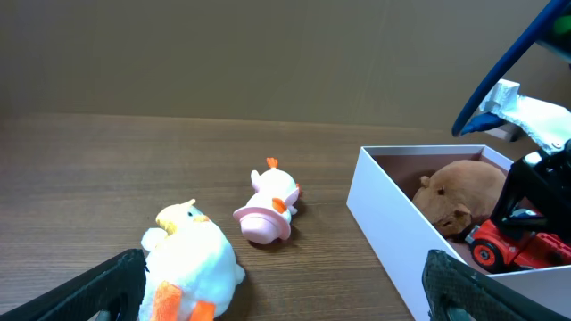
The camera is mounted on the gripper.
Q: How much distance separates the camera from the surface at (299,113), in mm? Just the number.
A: 630
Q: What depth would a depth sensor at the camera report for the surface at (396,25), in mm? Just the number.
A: 555
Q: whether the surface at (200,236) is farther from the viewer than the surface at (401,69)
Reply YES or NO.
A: NO
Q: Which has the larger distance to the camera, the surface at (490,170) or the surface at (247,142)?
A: surface at (247,142)
